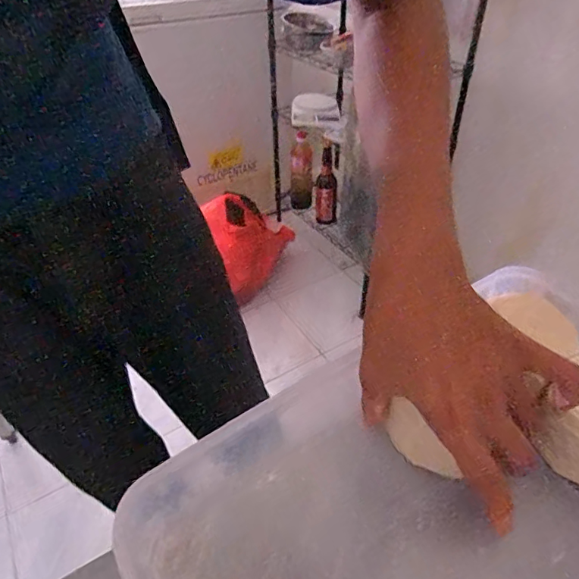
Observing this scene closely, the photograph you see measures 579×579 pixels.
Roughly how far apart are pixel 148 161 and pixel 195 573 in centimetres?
42.6

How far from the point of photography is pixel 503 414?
0.29m

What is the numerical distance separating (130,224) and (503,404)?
1.446 ft

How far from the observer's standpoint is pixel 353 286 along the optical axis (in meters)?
1.55

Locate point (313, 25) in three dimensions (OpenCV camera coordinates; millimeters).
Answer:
(69, -764, 1343)

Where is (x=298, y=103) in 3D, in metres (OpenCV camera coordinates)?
(0.029, -0.578, 1.445)

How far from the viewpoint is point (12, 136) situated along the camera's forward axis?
460 mm

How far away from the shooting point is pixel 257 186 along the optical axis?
5.808 feet

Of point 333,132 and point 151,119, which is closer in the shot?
point 151,119

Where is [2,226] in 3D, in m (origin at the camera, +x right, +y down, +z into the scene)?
(-0.292, -0.065, 0.474)

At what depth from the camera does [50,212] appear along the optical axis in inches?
19.75

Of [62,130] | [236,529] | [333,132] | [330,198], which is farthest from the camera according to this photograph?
[330,198]

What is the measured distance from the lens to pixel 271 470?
32.8 centimetres

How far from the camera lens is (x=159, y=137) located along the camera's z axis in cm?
53.8

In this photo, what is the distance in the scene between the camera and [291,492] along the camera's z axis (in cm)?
32.1

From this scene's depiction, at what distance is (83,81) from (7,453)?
3.547 ft

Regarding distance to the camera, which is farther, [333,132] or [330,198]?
[330,198]

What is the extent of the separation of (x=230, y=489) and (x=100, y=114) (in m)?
0.41

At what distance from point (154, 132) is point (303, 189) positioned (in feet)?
3.50

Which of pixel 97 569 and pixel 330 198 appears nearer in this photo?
pixel 97 569

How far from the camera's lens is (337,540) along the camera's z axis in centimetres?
30.3

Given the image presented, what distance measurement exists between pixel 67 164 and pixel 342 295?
3.738ft

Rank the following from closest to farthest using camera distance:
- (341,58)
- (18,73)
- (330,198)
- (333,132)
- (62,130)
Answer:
(18,73) → (62,130) → (341,58) → (333,132) → (330,198)
